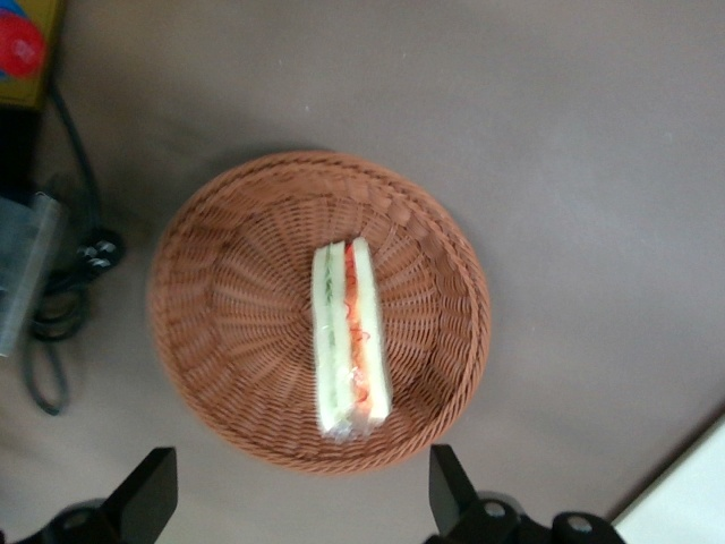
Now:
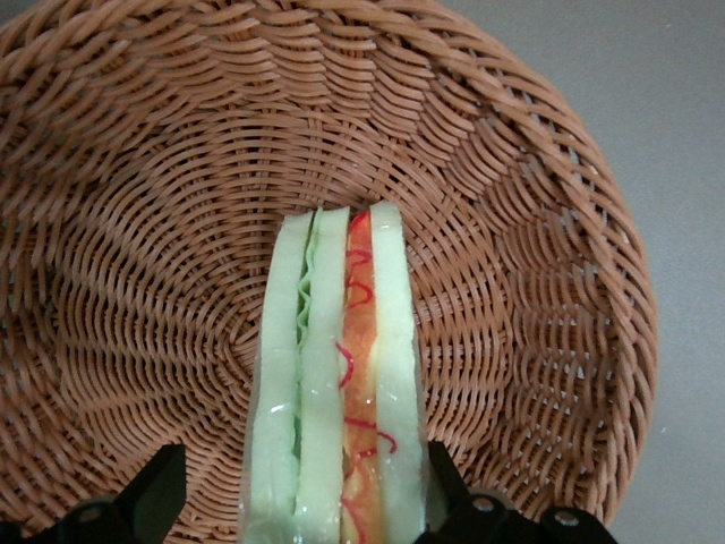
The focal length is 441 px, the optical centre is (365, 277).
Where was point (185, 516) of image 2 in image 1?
[289, 402]
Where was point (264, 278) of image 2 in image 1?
[311, 278]
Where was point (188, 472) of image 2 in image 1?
[287, 378]
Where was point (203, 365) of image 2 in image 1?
[288, 323]
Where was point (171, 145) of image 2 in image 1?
[259, 221]
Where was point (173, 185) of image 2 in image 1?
[262, 240]
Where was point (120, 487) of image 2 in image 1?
[255, 391]
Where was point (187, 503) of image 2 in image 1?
[289, 395]
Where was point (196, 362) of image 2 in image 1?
[284, 322]
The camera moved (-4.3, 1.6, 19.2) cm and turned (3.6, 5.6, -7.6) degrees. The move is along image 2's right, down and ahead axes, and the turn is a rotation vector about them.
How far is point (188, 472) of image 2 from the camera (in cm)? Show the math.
Match in image 1: (287, 378)
Lens distortion: small
Corrected for the turn = (287, 378) rotated by (-3.6, -5.6, 7.6) degrees = (225, 396)
Parallax in y = 396 − 472 = -76 px
Pixels from centre = 396 − 277 = 119 px
Depth = (focal length × move down − pixels from centre × move ahead) ÷ parallax = (441 × 1.6 − 119 × 19.2) ÷ (-76) = (705.6 − 2284.8) ÷ (-76) = -1579.2 ÷ (-76) = 20.8 cm
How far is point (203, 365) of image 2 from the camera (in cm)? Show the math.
Match in image 1: (288, 323)
Lens distortion: small
Corrected for the turn = (288, 323) rotated by (-3.6, -5.6, 7.6) degrees = (234, 339)
Parallax in x = 234 − 203 = 31 px
Pixels from centre = 234 − 365 = -131 px
Depth = (focal length × move right − pixels from centre × move ahead) ÷ parallax = (441 × (-4.3) − (-131) × 19.2) ÷ 31 = (-1896.3 − (-2515.2)) ÷ 31 = 618.9 ÷ 31 = 20.0 cm
